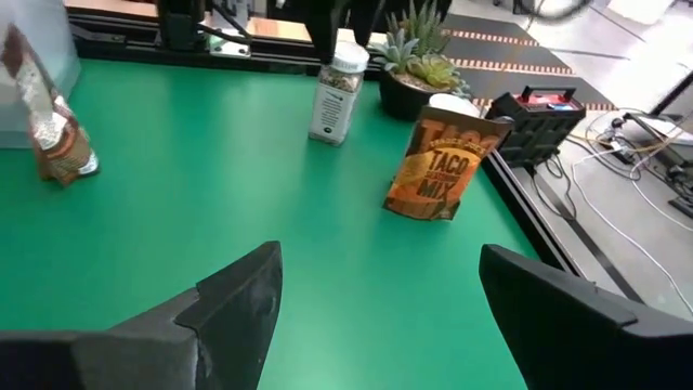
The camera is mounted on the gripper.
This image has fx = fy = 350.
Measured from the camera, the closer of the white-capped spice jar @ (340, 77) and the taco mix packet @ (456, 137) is the taco mix packet.
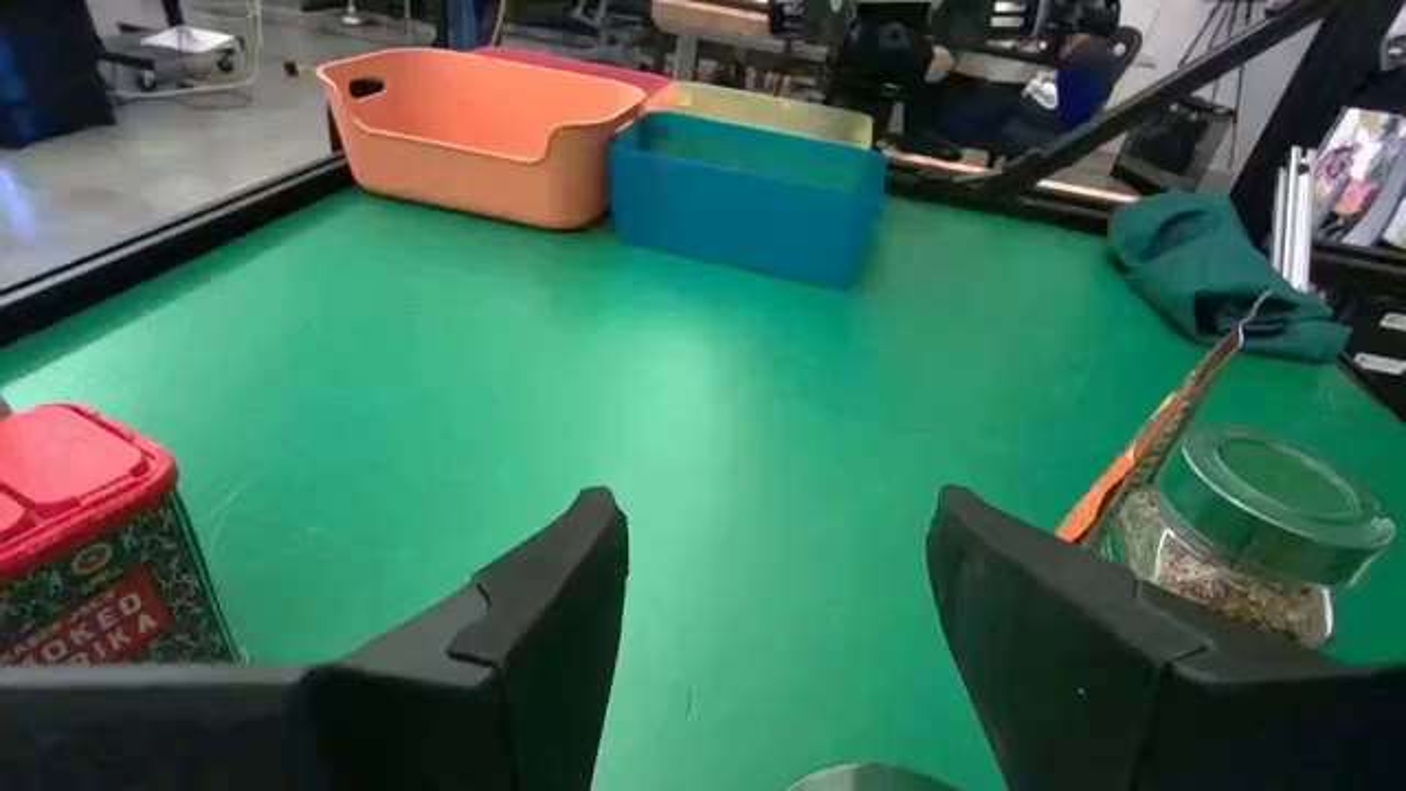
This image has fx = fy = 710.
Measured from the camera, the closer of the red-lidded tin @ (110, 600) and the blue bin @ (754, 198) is the red-lidded tin.
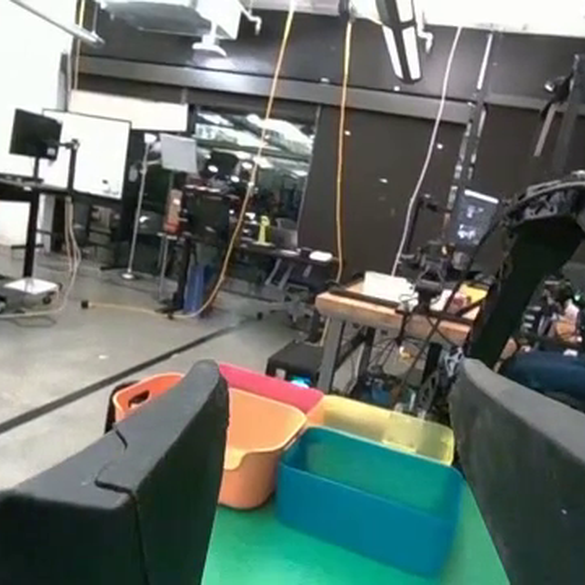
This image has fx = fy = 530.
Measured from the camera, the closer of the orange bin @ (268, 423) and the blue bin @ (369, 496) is the blue bin.
